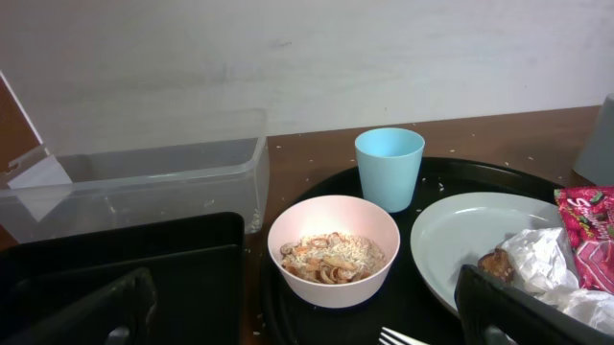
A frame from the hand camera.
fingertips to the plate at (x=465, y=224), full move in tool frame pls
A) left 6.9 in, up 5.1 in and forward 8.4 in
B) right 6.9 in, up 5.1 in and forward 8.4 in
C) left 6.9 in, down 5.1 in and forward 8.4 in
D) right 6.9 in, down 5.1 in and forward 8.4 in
D)
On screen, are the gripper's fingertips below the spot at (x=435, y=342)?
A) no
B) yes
A)
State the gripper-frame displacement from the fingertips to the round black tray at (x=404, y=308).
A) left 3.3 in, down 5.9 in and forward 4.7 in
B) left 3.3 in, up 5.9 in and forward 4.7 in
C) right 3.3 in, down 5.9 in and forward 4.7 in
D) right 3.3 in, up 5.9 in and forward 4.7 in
C)
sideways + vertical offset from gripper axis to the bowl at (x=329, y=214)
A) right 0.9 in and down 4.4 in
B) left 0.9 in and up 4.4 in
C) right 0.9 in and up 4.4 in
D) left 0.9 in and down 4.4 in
A)
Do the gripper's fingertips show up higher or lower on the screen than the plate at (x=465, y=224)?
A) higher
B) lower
B)
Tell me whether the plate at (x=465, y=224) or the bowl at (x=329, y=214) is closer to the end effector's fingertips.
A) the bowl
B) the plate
A)
